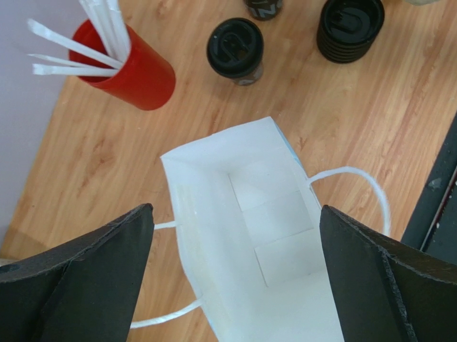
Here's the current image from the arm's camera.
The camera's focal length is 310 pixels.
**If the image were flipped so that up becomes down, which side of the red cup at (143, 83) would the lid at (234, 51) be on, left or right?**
Right.

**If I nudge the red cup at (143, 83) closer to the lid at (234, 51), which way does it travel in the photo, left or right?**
Right.

